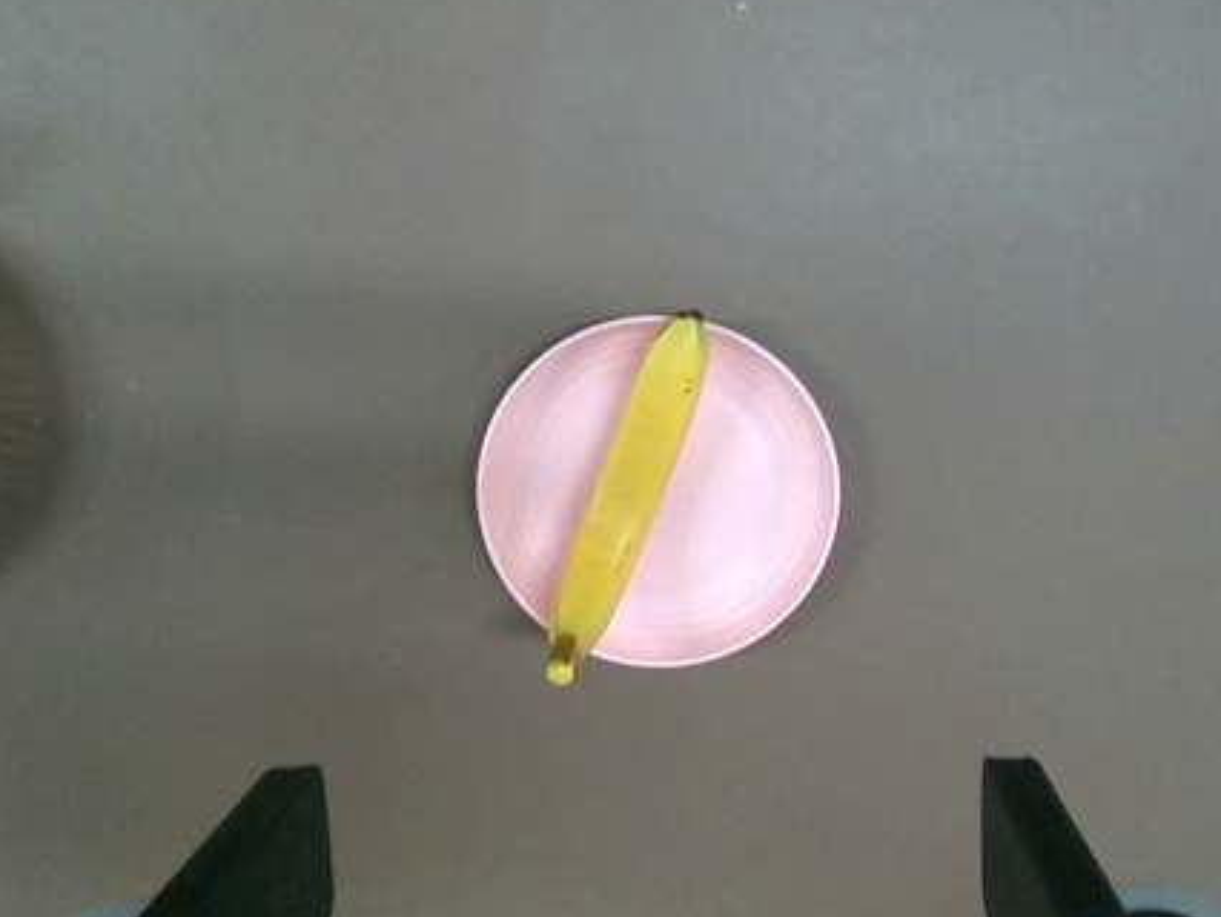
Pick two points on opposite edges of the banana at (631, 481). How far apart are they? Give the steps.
Real size: about 21.4 cm
Edge pixels: (553, 683), (696, 317)
Size in pixels = sqrt((696 - 553)^2 + (683 - 317)^2) = 393 px
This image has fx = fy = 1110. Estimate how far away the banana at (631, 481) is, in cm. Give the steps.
Distance from the camera = focal length * real size / size in pixels = 1110 * 21.4 / 393 = 60.4 cm
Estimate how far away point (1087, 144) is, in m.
0.590
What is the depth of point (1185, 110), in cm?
58.7
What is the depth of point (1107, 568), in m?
0.631
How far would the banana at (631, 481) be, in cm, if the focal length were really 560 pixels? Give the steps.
Distance from the camera = focal length * real size / size in pixels = 560 * 21.4 / 393 = 30.5 cm
